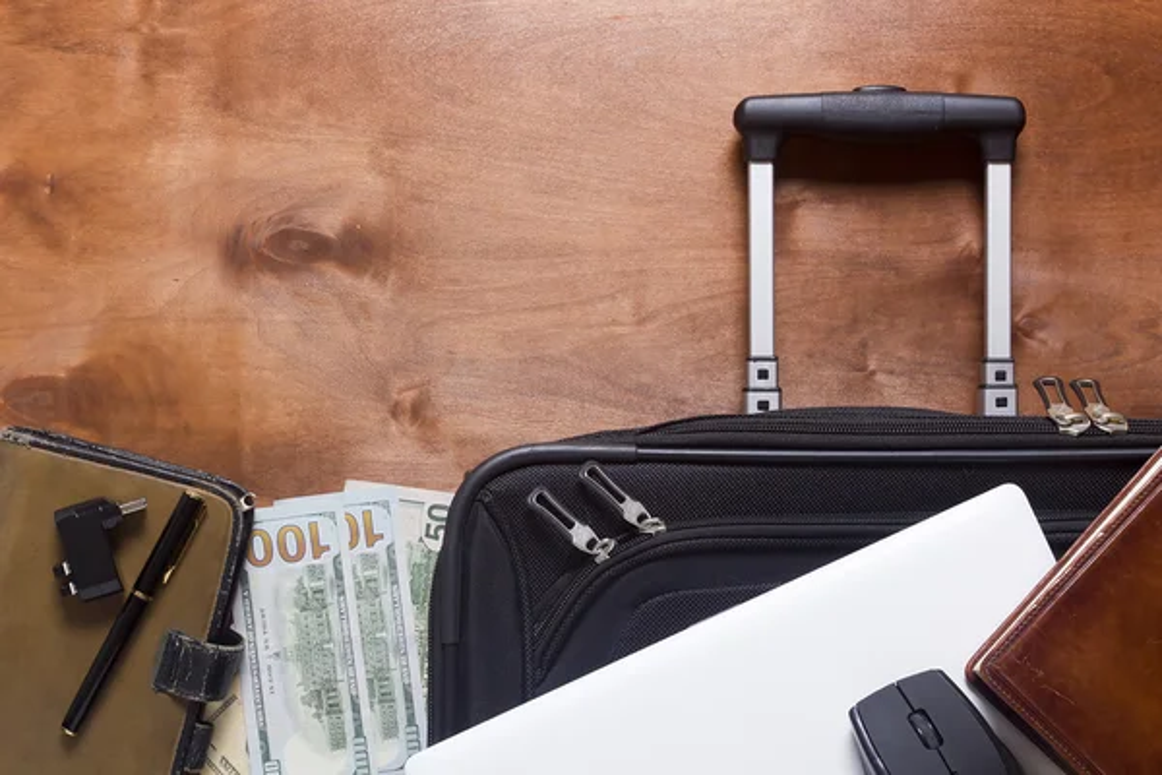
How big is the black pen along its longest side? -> It's about 0.138 m long.
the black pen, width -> 0.011 m or so.
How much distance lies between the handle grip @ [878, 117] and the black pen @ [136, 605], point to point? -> Around 0.444 m, point to point.
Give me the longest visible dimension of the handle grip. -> Estimated 0.141 m.
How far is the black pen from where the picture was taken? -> It's 0.769 m away.
